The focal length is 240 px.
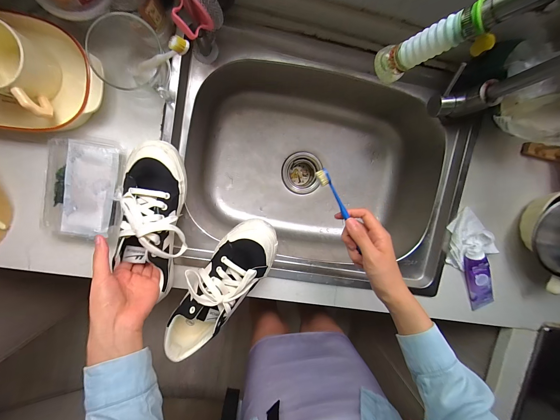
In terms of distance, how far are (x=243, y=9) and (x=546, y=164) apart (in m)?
0.685

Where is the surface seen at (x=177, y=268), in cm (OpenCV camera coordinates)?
(-19.7, 11.1, 46.5)

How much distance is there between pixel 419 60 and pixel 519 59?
257 mm

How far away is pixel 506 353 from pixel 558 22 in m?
0.718

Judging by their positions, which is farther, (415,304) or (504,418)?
(504,418)

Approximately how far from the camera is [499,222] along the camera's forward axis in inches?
22.07

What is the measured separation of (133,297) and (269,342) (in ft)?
1.327

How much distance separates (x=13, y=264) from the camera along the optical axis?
432 mm

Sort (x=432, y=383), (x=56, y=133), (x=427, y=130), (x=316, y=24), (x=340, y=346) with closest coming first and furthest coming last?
1. (x=432, y=383)
2. (x=56, y=133)
3. (x=316, y=24)
4. (x=427, y=130)
5. (x=340, y=346)

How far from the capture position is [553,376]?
590 mm

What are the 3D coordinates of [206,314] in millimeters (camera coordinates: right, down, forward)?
(-127, 180, 419)

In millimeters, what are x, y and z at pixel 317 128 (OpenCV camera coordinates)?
(100, -217, 645)

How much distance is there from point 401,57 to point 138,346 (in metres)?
0.478

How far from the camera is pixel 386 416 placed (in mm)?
455

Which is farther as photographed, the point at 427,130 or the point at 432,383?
the point at 427,130

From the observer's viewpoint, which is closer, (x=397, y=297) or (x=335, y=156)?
(x=397, y=297)

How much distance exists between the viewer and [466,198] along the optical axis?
585mm

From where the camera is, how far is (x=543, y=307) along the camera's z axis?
577 mm

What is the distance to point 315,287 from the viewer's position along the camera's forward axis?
49.5 centimetres

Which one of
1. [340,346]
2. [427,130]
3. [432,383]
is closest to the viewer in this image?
[432,383]

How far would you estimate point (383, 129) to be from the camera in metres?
0.635

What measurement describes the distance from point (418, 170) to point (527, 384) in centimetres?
59.8

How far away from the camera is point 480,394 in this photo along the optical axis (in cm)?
30.0
